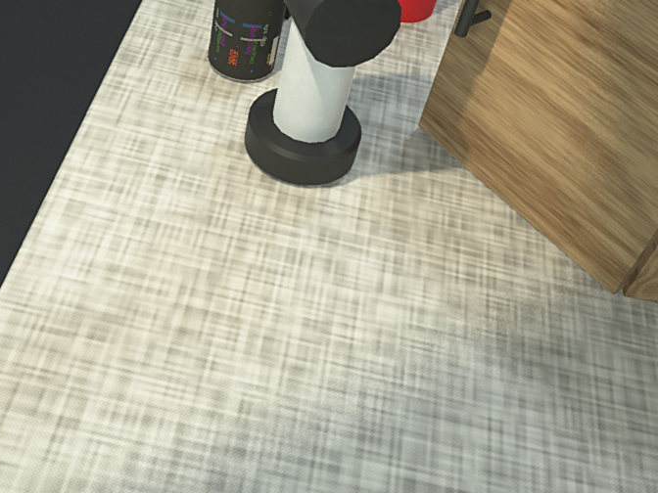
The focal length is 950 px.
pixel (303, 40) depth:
75.2 cm.
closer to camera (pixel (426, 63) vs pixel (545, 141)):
Pixel (545, 141).
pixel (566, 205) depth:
81.6 cm.
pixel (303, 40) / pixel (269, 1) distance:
11.5 cm.
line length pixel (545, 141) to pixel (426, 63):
23.1 cm.
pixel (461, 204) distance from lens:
85.8 cm.
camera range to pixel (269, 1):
84.7 cm.
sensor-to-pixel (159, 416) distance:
65.0 cm.
